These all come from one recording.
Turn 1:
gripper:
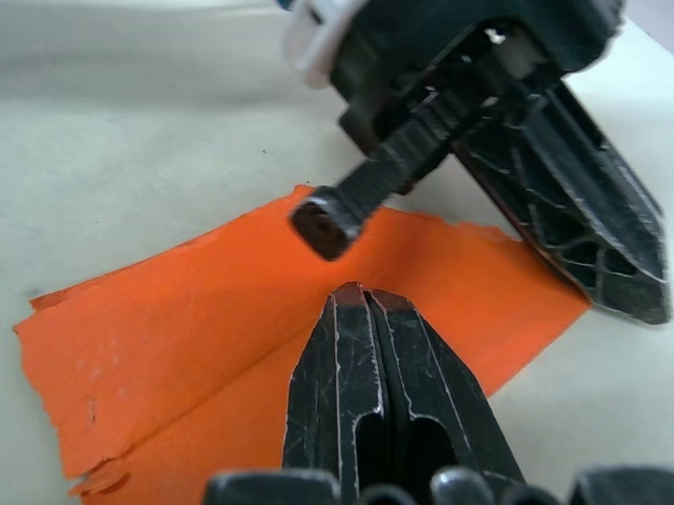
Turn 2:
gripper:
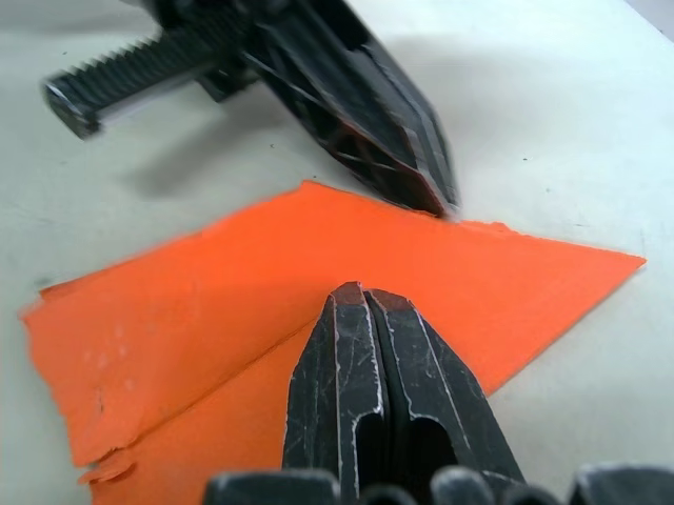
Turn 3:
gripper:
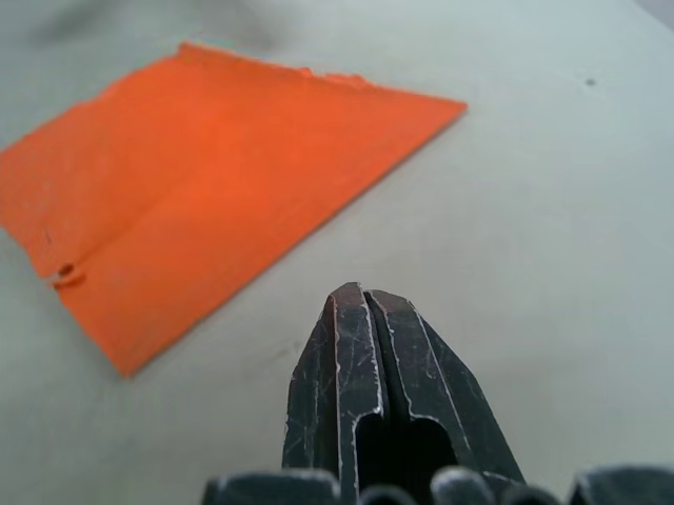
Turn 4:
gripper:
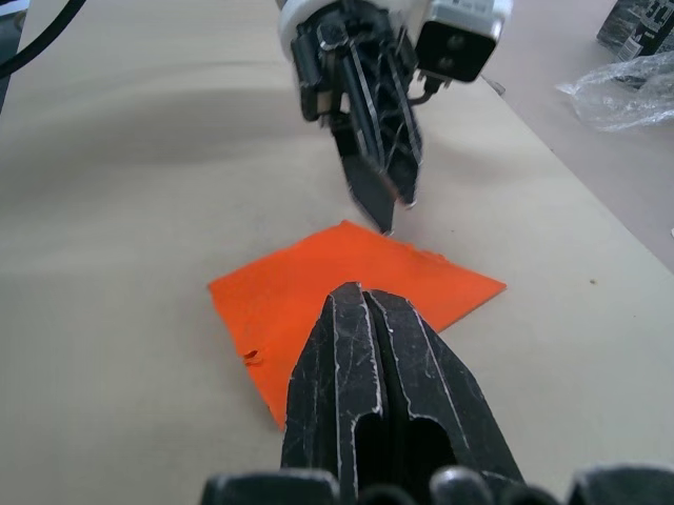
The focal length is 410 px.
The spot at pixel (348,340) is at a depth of 7.0 centimeters.
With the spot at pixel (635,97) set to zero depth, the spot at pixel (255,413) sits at -16.5 centimeters.
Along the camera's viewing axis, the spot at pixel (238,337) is 17.3 centimeters out.
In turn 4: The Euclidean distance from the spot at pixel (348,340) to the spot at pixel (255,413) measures 10.3 centimeters.
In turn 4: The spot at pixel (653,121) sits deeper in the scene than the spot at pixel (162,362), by 14.5 centimeters.
